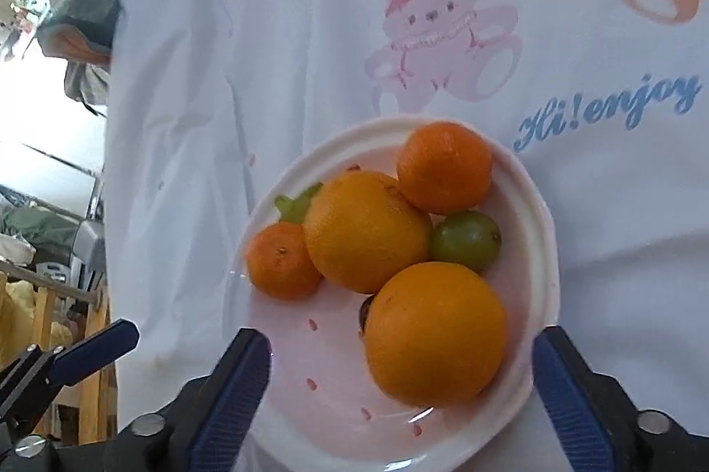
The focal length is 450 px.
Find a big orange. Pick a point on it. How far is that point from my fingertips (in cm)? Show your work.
Where the fingertips would meet: at (404, 342), depth ≈ 12.9 cm
Big orange: at (436, 324), depth ≈ 16.1 cm
Ahead = object depth − fingertip depth = 16.1 − 12.9 = 3.2 cm
Right of the fingertips ≈ 1.2 cm
Down from the fingertips ≈ 0.2 cm
Straight-line distance = √(ahead² + right² + down²) = √(3.2² + 1.2² + 0.2²) = 3.4 cm
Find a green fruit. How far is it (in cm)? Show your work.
Location: (468, 238)
Opposite edges: (434, 229), (499, 248)
Size in the image = √((499 − 434)² + (248 − 229)²) = 68 px
Physical size ≈ 3.1 cm
Distance = focal length × physical size / size in the image = 450 × 3.1 / 68 = 20.5 cm
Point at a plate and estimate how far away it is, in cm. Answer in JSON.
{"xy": [323, 419], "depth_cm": 22.1}
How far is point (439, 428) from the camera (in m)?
0.182
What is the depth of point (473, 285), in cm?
16.8
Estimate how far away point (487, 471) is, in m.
0.169
